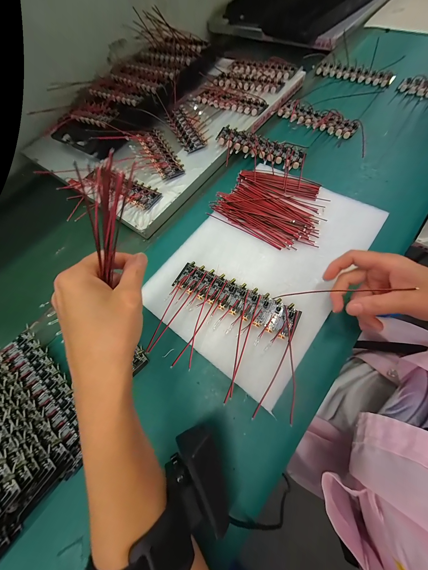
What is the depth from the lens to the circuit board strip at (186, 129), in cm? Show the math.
Edges: (176, 106), (200, 149)
True size across the line of sight ≈ 10.0 cm
Apparent size = √((200 - 176)² + (149 - 106)²) = 49 px
Focal length ≈ 200 px
Distance from the camera = focal length × true size / apparent size = 200 × 10.0 / 49 = 40.8 cm
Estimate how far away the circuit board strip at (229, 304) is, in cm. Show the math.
Edges: (177, 276), (296, 327)
True size across the line of sight ≈ 16.7 cm
Apparent size = √((296 - 177)² + (327 - 276)²) = 129 px
Distance from the camera = focal length × true size / apparent size = 200 × 16.7 / 129 = 25.9 cm
